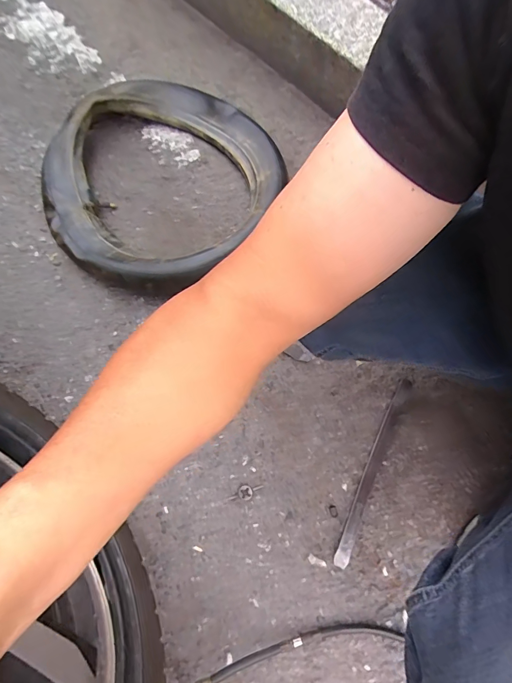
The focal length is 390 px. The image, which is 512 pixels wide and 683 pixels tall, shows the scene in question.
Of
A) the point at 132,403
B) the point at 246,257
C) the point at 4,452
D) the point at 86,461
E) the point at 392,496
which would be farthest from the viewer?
the point at 392,496

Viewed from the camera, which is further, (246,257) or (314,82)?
(314,82)

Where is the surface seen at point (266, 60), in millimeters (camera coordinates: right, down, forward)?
(22, -586, 804)

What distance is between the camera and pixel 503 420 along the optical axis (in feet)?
1.955

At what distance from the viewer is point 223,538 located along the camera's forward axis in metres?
0.536

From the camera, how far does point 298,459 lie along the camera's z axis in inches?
22.68

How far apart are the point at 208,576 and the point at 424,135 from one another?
1.829ft

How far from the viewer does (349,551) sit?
53.1cm

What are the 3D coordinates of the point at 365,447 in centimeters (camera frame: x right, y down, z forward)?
(16.6, 16.0, 58.4)

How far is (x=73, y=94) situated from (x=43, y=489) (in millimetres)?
856

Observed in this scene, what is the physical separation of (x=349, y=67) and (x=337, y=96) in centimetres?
4.8

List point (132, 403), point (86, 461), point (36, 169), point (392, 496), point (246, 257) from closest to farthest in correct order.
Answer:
point (86, 461) → point (132, 403) → point (246, 257) → point (392, 496) → point (36, 169)

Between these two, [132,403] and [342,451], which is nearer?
[132,403]

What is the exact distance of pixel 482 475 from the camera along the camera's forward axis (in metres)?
0.577

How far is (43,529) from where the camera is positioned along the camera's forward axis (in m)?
0.165

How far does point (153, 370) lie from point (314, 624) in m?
0.479

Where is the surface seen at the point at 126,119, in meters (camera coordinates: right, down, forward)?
(-0.239, -0.409, 0.708)

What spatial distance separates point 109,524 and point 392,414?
486 millimetres

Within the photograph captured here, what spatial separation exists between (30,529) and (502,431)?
0.643m

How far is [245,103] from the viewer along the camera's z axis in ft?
2.519

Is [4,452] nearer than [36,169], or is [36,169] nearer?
[4,452]

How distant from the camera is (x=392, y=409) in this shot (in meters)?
0.592

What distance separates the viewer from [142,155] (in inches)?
28.44
